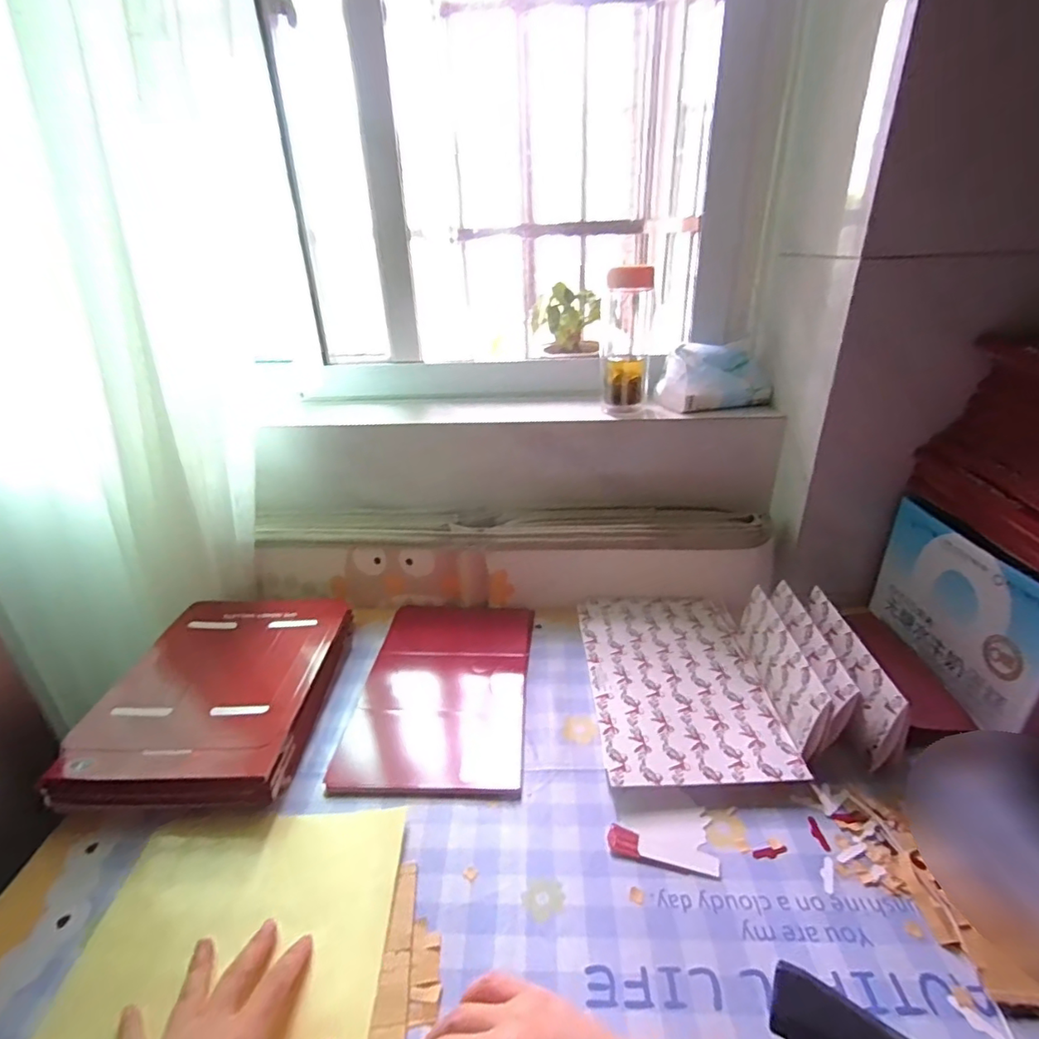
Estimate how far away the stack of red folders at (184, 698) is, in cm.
58.1
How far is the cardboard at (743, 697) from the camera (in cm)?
58.1
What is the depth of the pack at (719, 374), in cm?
75.6
